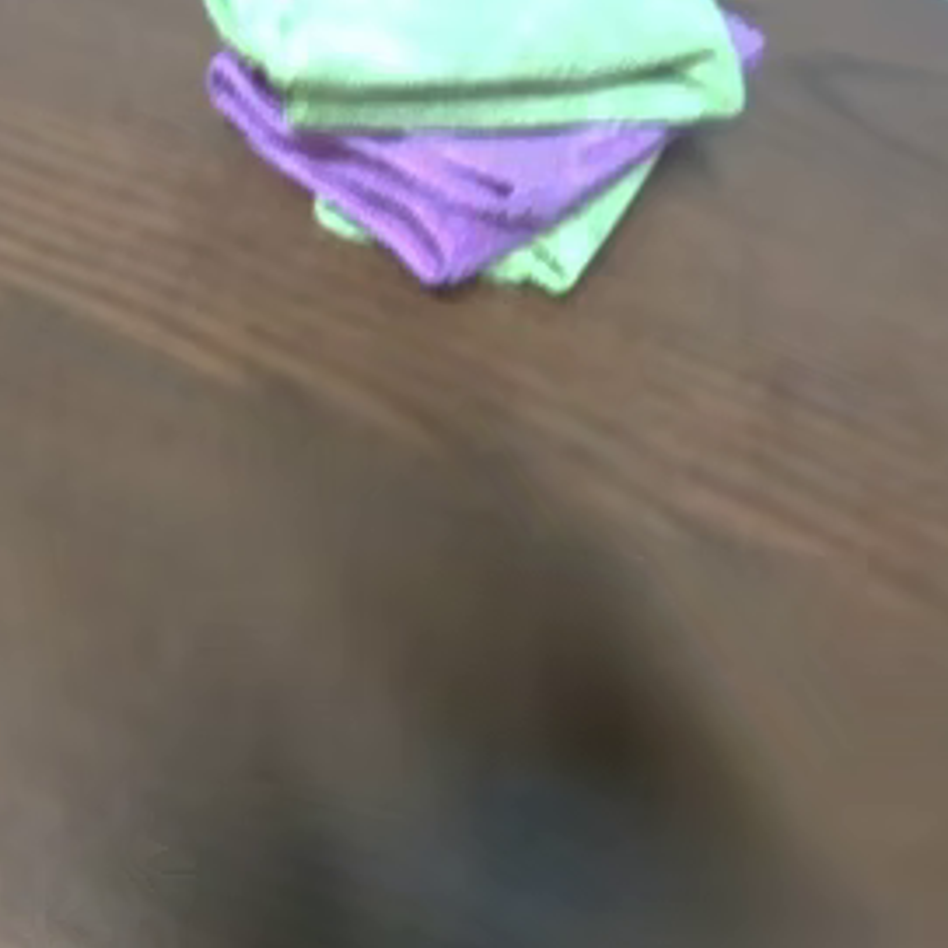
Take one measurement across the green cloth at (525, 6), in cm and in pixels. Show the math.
Physical size ≈ 15.1 cm
Endpoints: (208, 6), (715, 6)
Size in the image = 715 - 208 = 507 px
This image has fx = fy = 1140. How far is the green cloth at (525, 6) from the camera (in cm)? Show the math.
Depth = focal length * physical size / size in the image = 1140 * 15.1 / 507 = 34.0 cm
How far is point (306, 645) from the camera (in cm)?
29.1
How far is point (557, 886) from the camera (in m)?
0.271
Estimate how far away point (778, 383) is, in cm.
37.3
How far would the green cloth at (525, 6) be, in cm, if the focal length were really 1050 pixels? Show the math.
Depth = focal length * physical size / size in the image = 1050 * 15.1 / 507 = 31.3 cm
